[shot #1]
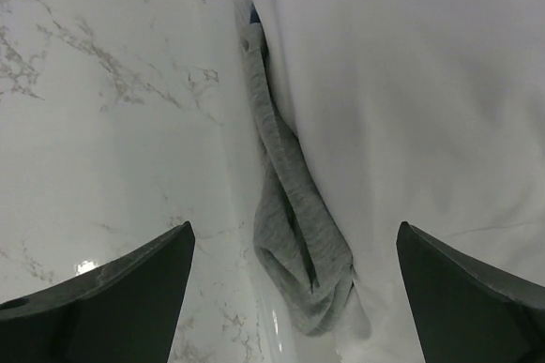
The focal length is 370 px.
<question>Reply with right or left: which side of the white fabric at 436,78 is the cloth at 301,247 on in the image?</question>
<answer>Left.</answer>
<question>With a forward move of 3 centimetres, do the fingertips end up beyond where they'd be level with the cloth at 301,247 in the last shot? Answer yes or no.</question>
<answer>Yes.</answer>
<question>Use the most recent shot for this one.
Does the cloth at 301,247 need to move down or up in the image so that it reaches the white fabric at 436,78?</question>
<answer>Up.</answer>
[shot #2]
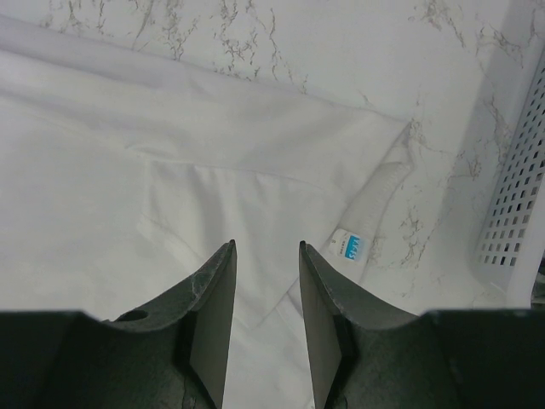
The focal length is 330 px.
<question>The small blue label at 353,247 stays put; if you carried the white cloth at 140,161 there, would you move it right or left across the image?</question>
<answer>Right.</answer>
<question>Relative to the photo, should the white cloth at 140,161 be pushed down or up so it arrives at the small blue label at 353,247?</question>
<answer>Down.</answer>
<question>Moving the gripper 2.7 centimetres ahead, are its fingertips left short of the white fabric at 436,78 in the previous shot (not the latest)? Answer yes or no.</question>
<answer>Yes.</answer>
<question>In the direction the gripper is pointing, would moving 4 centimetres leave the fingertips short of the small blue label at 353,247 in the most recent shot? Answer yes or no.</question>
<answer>Yes.</answer>
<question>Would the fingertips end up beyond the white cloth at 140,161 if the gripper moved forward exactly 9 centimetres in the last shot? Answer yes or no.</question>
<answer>No.</answer>
